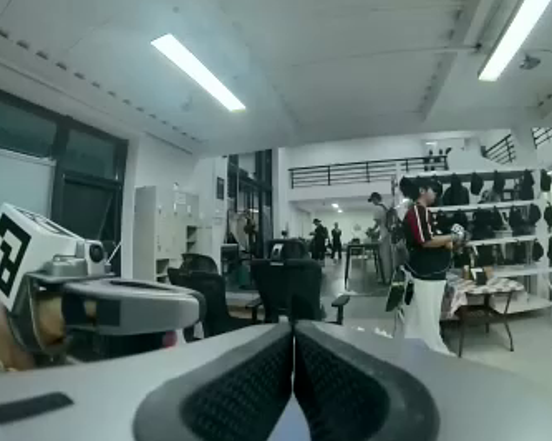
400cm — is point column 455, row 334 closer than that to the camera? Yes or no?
yes
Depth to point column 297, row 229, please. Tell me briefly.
About 493cm.
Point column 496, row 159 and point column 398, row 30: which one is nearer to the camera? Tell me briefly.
That would be point column 398, row 30.
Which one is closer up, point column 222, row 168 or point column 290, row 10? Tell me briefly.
It looks like point column 290, row 10 is nearer.
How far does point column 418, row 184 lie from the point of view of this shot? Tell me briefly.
Around 257cm.
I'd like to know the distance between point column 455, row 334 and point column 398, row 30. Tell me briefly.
It's about 306cm.
